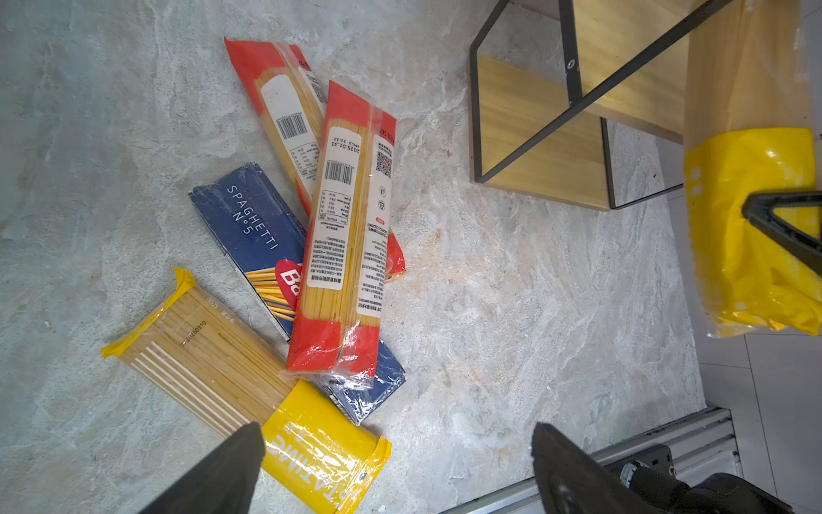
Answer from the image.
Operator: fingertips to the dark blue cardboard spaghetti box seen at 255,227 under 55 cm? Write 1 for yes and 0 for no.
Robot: 1
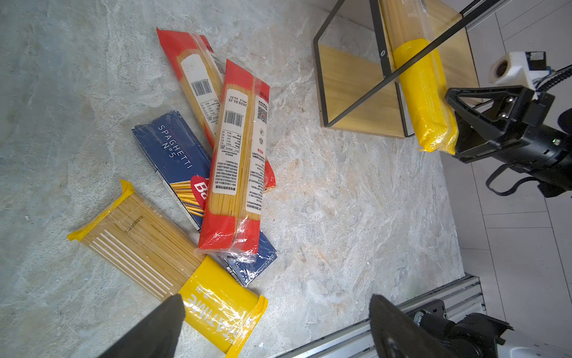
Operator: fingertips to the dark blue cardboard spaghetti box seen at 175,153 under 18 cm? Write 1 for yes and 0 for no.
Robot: 0
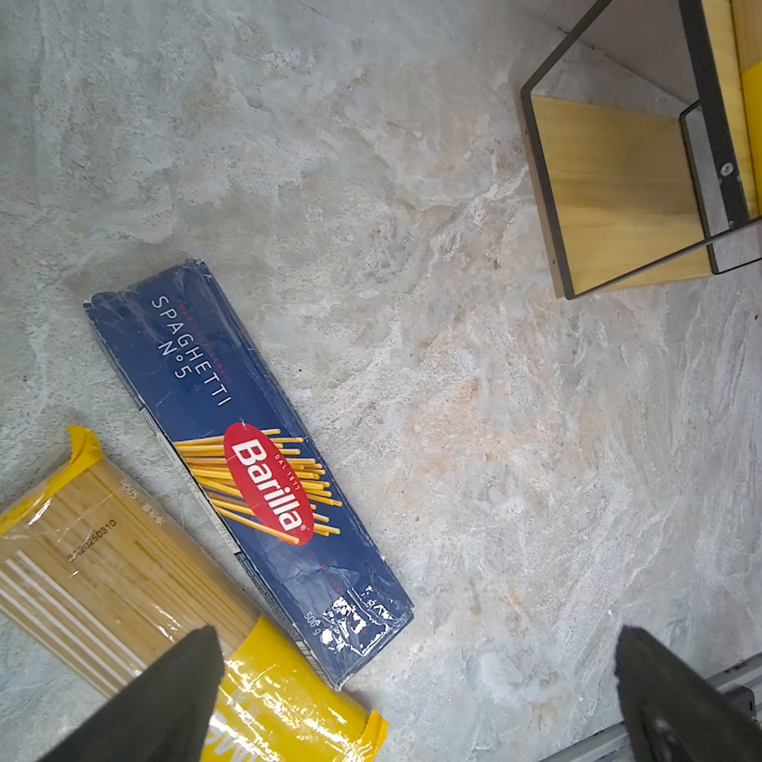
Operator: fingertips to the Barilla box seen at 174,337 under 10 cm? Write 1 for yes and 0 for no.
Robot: 0
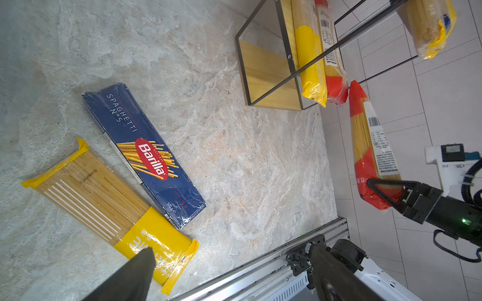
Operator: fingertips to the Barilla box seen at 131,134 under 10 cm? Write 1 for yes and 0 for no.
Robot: 0
